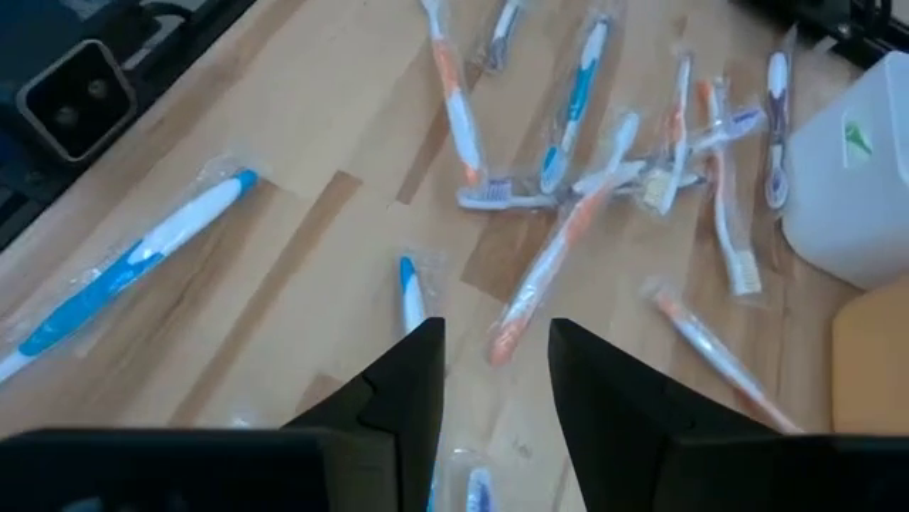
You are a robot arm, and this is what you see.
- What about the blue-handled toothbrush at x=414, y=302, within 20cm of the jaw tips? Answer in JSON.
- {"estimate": true}
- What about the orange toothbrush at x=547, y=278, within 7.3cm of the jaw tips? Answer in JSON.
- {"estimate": false}
